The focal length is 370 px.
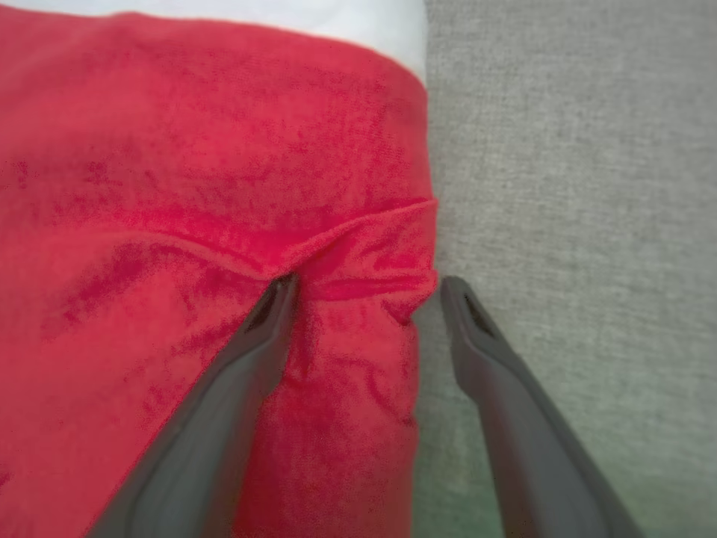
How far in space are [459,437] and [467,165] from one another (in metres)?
0.075

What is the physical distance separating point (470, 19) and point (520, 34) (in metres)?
0.018

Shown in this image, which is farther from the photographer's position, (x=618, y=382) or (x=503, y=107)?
(x=503, y=107)

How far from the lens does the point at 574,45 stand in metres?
0.111

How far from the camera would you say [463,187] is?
0.348ft

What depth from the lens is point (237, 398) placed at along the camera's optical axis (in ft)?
0.233

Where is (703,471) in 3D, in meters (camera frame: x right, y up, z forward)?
(0.080, -0.047, 0.079)

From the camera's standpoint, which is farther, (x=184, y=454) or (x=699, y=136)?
(x=699, y=136)

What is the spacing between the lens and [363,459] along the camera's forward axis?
0.090 metres

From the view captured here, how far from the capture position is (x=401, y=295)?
100 millimetres

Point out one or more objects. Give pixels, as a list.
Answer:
- garment (157, 225)

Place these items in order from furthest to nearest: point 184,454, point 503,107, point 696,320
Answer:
point 503,107 → point 696,320 → point 184,454

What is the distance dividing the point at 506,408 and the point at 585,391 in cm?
3.5

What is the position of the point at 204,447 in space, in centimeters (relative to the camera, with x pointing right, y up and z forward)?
(-2.6, -3.0, 6.2)

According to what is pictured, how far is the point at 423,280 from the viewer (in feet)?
0.332

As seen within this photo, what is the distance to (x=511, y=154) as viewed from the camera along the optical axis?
10.5 cm

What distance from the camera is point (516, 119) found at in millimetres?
108

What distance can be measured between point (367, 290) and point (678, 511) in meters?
0.091
